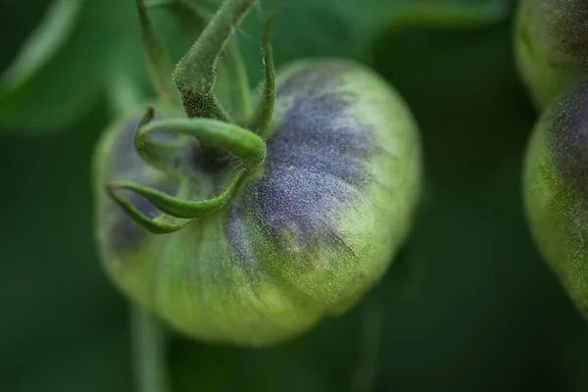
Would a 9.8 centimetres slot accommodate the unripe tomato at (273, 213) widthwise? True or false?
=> True.
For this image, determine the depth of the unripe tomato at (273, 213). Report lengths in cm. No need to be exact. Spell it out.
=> Twenty-four centimetres.
